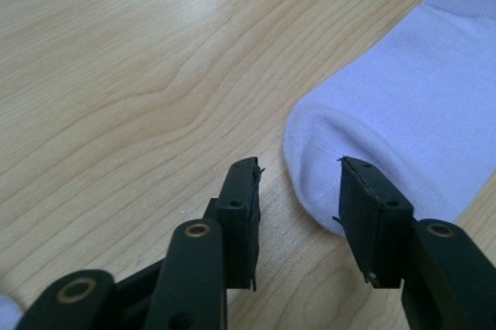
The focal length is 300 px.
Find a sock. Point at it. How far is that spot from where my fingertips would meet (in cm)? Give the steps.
Where the fingertips would meet: pixel (294, 184), depth ≈ 11.4 cm
Sock: pixel (427, 109), depth ≈ 14.3 cm
Ahead = object depth - fingertip depth = 14.3 - 11.4 = 2.9 cm
Right of the fingertips ≈ 6.7 cm
Down from the fingertips ≈ -3.4 cm
Distance = sqrt(ahead^2 + right^2 + down^2) = sqrt(2.9^2 + 6.7^2 + (-3.4)^2) = 8.1 cm
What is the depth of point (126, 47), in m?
0.157
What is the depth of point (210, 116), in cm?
14.0
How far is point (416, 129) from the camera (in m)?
0.138
